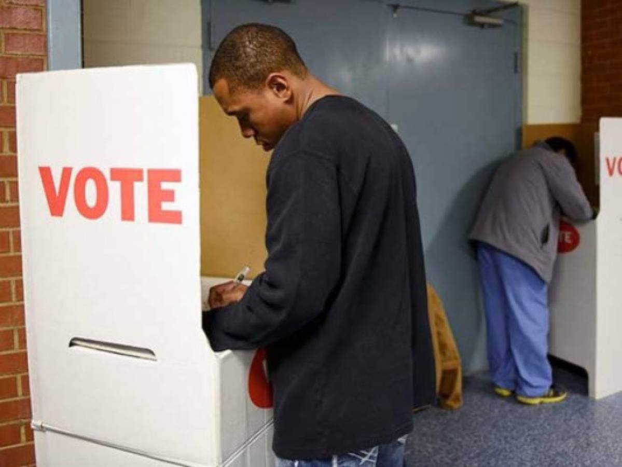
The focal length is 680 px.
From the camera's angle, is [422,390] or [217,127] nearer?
[422,390]

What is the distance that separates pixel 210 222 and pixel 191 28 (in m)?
1.16

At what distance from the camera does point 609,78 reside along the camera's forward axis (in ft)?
12.6

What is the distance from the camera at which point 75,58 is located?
1880 millimetres

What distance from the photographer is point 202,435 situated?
1234mm

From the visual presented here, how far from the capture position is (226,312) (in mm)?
1257

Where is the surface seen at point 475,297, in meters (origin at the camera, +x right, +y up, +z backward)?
(0.90, -0.35, -3.69)

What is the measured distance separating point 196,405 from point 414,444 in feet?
5.98

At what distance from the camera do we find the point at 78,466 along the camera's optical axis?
1.39m

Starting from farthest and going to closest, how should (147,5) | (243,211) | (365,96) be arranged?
(365,96)
(147,5)
(243,211)

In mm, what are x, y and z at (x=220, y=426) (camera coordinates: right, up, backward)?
(-165, -351, -1232)

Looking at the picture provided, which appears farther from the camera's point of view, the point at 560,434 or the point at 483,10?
the point at 483,10

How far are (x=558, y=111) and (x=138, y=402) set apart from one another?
3.36 metres

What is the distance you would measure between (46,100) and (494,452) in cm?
222

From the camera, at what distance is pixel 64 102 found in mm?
1294

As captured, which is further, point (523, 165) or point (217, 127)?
point (523, 165)

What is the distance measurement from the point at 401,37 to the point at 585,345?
1783 mm

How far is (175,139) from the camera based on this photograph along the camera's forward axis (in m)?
1.19

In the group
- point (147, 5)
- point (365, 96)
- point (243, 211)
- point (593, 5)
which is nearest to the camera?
point (243, 211)

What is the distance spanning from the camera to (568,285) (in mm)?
3455

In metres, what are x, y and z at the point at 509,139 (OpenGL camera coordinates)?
(1.09, 0.51, -3.71)

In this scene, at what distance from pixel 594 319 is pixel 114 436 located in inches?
105

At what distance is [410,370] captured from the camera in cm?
130
